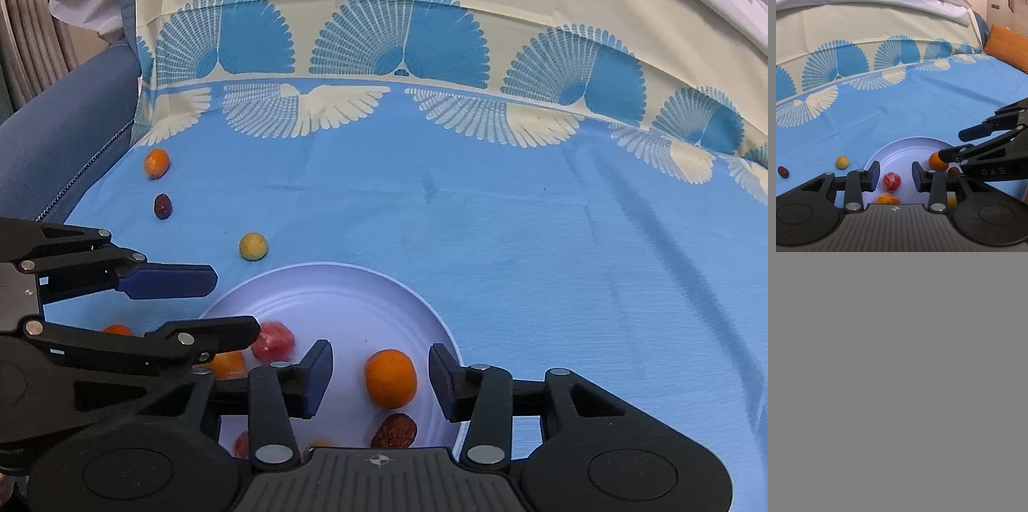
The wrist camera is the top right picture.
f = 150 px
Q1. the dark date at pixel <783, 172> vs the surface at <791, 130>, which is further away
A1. surface at <791, 130>

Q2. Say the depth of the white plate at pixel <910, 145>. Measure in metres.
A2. 0.286

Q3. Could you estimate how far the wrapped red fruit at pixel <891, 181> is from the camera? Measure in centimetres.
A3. 21.3

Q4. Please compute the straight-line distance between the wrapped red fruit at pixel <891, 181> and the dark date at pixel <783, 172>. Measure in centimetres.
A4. 23.8

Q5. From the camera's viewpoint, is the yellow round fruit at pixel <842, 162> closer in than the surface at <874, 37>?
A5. Yes.

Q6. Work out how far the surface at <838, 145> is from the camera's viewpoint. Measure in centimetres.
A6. 30.4

